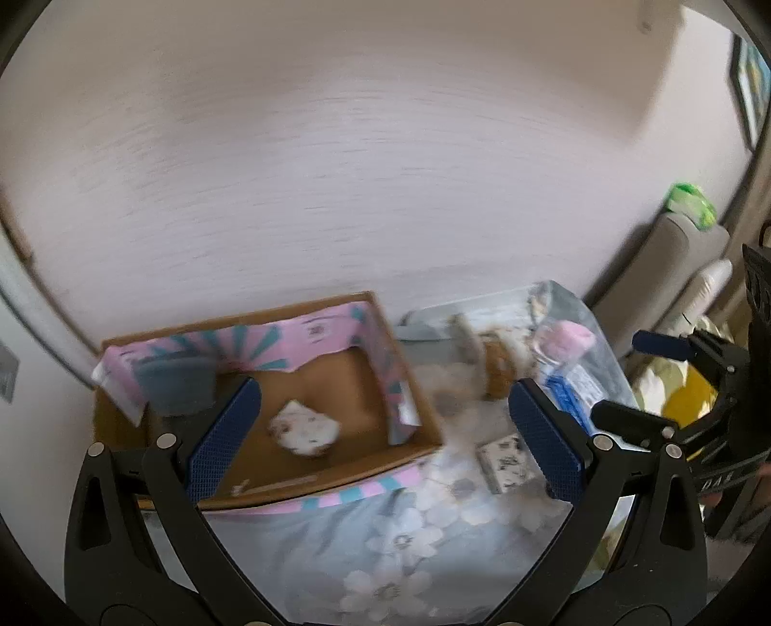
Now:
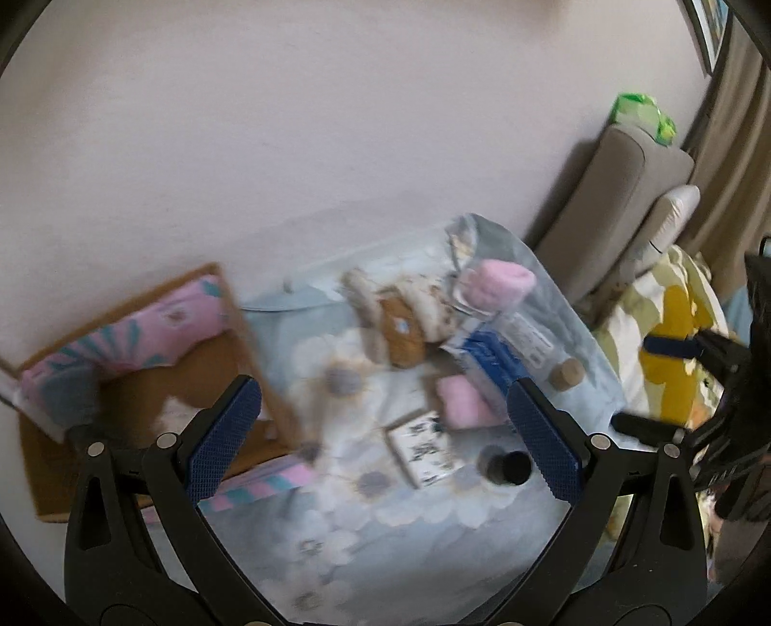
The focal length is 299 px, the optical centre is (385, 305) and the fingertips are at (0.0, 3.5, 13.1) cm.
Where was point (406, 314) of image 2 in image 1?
[504, 355]
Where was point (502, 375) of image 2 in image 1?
[570, 410]
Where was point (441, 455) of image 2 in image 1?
[519, 467]
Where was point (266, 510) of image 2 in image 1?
[369, 507]
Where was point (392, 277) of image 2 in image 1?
[486, 324]
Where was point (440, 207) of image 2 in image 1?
[530, 273]
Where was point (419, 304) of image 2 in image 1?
[515, 350]
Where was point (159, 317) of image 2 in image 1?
[301, 328]
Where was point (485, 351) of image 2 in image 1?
[560, 390]
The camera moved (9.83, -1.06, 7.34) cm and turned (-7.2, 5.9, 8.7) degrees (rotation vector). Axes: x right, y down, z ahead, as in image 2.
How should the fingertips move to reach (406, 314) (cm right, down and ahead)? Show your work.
Match in image 1: (504, 355)
Lens distortion: too large to triangulate
Depth ~ 31.0 cm
Right of the camera = (x - centre x) * depth / focal length = (406 - 385) * 31.0 / 299 = 2.2 cm
Down from the camera = (y - centre y) * depth / focal length = (314 - 305) * 31.0 / 299 = 0.9 cm
From the fingertips = (right, down, depth) - fingertips = (2.2, 0.9, 31.0) - (0.0, 3.5, 13.1) = (2.2, -2.6, 17.9) cm
Would closing now pinch that exact spot? no
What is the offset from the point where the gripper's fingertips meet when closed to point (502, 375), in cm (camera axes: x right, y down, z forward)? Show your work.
Match in image 1: (570, 410)
Lens distortion: too large to triangulate
Depth ~ 26.3 cm
Right of the camera ~ 11.2 cm
Down from the camera ~ 6.7 cm
From the fingertips = (right, down, depth) - fingertips = (11.2, 6.7, 26.3) - (0.0, 3.5, 13.1) = (11.2, 3.2, 13.2) cm
Would closing now pinch that exact spot? no
